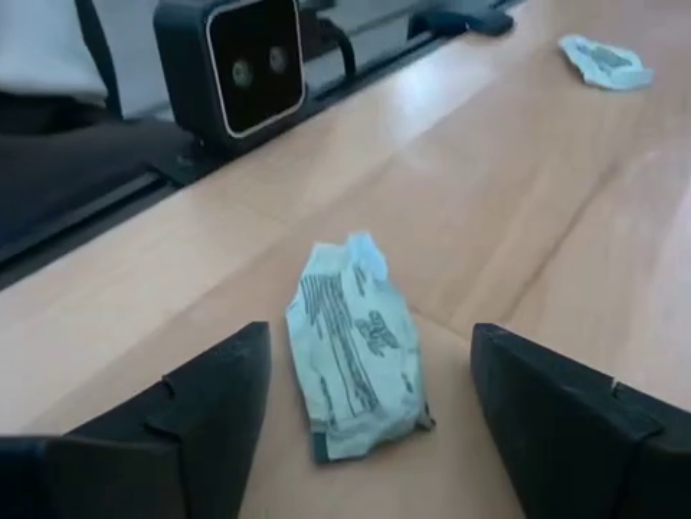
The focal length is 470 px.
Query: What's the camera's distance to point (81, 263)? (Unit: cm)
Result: The depth is 13.0 cm.
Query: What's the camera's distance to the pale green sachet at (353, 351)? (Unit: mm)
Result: Somewhere near 107 mm.
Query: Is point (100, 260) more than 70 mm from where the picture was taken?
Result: Yes
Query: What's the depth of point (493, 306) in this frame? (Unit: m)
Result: 0.124 m, roughly.
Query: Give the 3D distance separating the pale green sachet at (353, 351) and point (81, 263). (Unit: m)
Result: ~0.084 m
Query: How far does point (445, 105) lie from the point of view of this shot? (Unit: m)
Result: That's 0.209 m.
